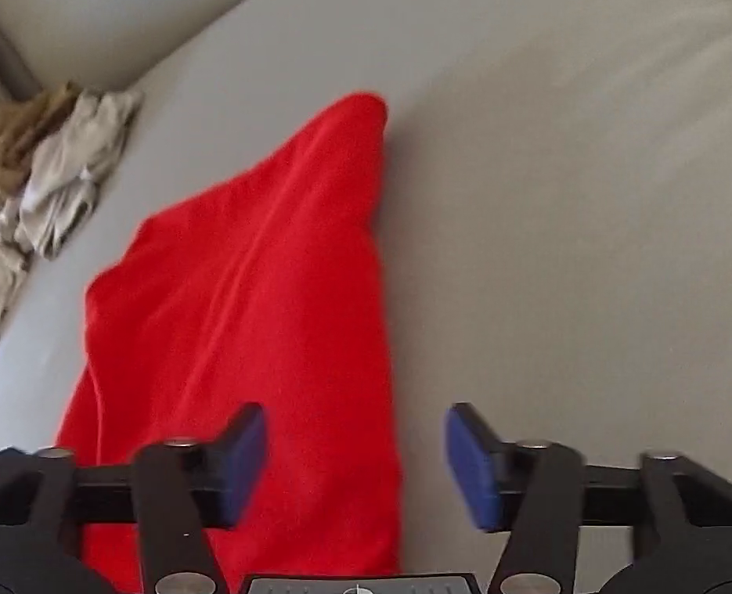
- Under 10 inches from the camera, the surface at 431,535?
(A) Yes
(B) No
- A
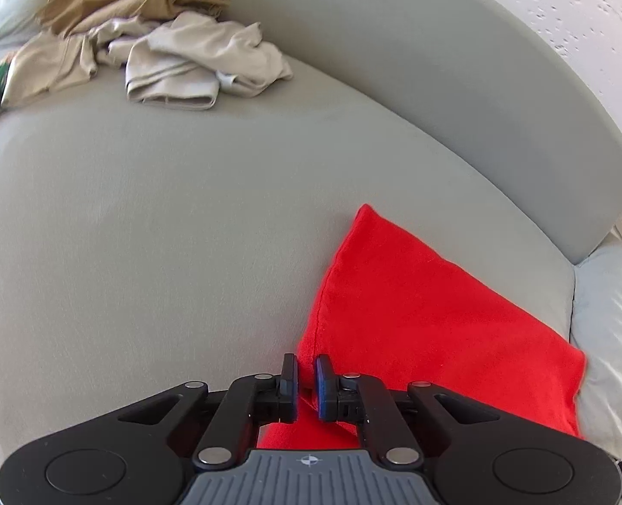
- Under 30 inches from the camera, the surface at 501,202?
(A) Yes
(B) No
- A
